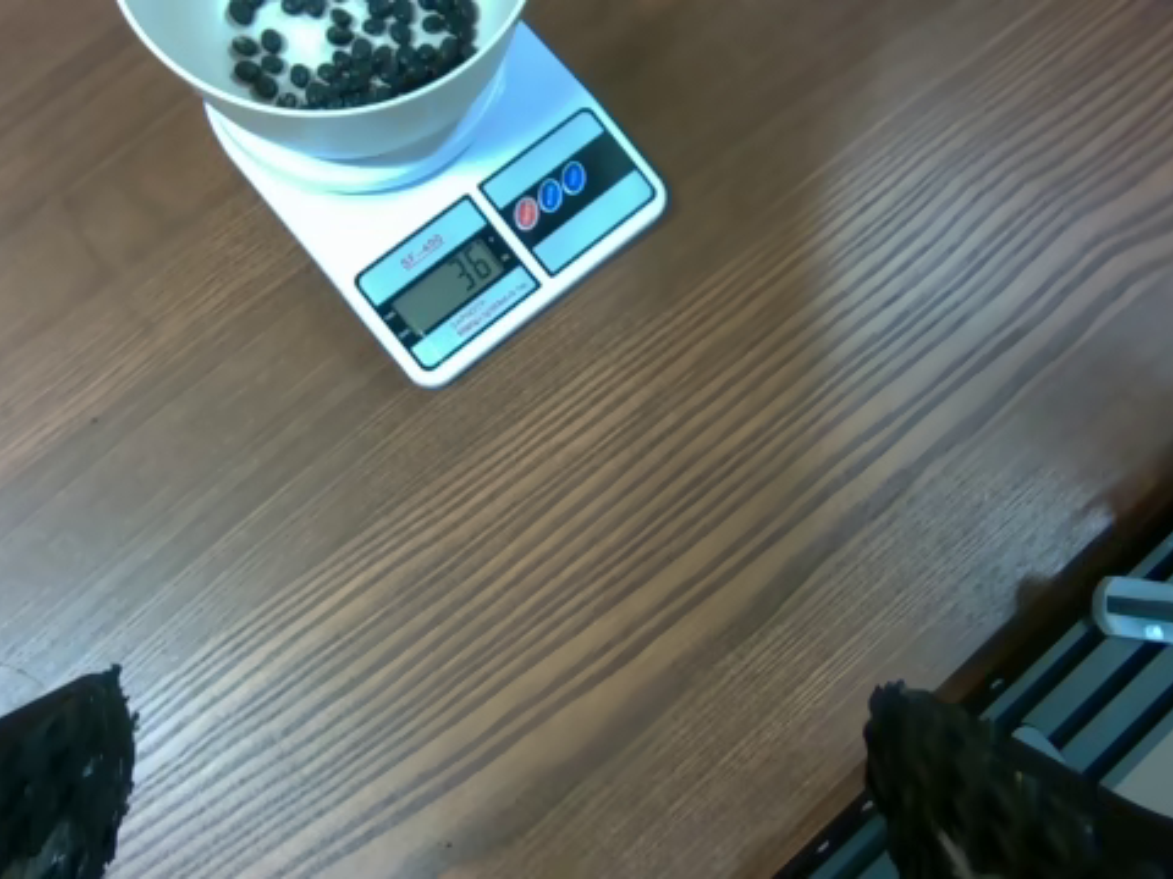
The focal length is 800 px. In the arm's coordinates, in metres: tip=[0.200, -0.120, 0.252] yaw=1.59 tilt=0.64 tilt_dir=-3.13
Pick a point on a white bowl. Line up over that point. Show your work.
White bowl: pixel (414, 113)
Going straight down, the gripper lands at: (512, 624)
Offset right in the picture: about -0.038 m
Offset up in the picture: about 0.192 m
Picture right, in the arm's axes = (cos(yaw), sin(yaw)) = (cos(1.59), sin(1.59)) = (-0.019, 1.000)
Picture up, in the arm's axes = (-sin(yaw), cos(yaw)) = (-1.000, -0.019)
Move = offset right * picture right + offset up * picture up = -0.038 * (-0.019, 1.000) + 0.192 * (-1.000, -0.019) = (-0.191, -0.042) m
New position = tip + move = (0.200, -0.120) + (-0.191, -0.042) = (0.009, -0.162) m
Distance to move = sqrt((-0.191)^2 + (-0.042)^2) = 0.196 m
Lined up before moving (within 0.02 m)? 0.196 >= 0.02, so no
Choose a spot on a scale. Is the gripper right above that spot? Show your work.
Scale: pixel (453, 240)
Going straight down, the gripper lands at: (512, 624)
Offset right in the picture: about -0.028 m
Offset up in the picture: about 0.173 m
Picture right, in the arm's axes = (cos(yaw), sin(yaw)) = (cos(1.59), sin(1.59)) = (-0.019, 1.000)
Picture up, in the arm's axes = (-sin(yaw), cos(yaw)) = (-1.000, -0.019)
Move = offset right * picture right + offset up * picture up = -0.028 * (-0.019, 1.000) + 0.173 * (-1.000, -0.019) = (-0.172, -0.031) m
New position = tip + move = (0.200, -0.120) + (-0.172, -0.031) = (0.028, -0.151) m
Distance to move = sqrt((-0.172)^2 + (-0.031)^2) = 0.175 m
Lined up (within 0.02 m)? 0.175 >= 0.02, so no
